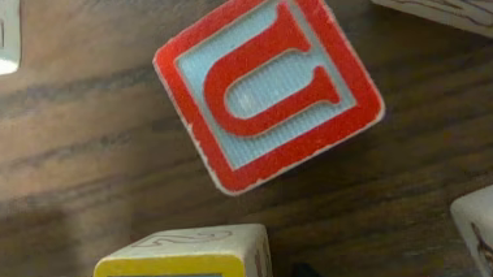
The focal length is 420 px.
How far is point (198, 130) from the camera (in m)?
0.074
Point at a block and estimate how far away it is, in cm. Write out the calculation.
Position in the image: (273, 91)
Endpoints: (186, 125), (343, 36)
Span in pixels = √((343 − 186)² + (125 − 36)²) = 180 px
Actual span ≈ 3.0 cm
Depth = focal length × actual span ÷ span in pixels = 420 × 3.0 ÷ 180 = 7.0 cm
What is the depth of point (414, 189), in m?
0.091
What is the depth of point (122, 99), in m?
0.112
